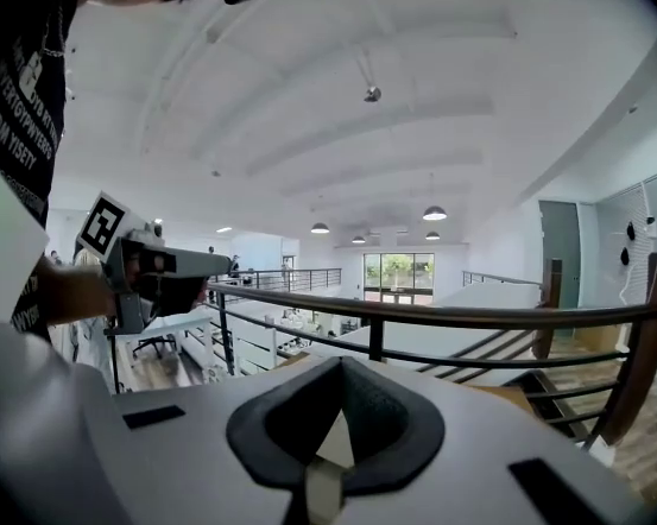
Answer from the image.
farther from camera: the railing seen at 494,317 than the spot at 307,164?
No.
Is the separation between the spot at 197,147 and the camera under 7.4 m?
Yes.
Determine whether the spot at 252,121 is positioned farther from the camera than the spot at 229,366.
Yes.
